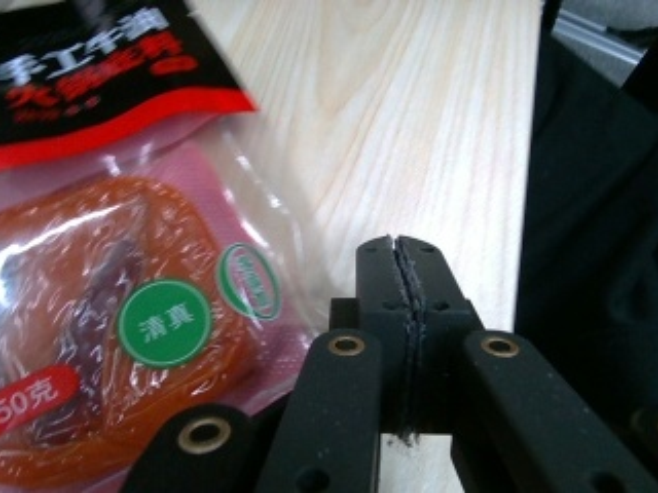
* **farthest of the spot at pixel column 110, row 122 and the spot at pixel column 79, row 370:** the spot at pixel column 110, row 122
* **estimated depth of the spot at pixel column 153, row 226:** 98mm
* **distance camera to the spot at pixel column 225, row 93:** 125mm
* **the spot at pixel column 165, row 298 distance from lens:** 93mm
* **viewer distance to the spot at pixel column 574, row 159:** 232mm
* **depth of the spot at pixel column 40, row 79:** 118mm
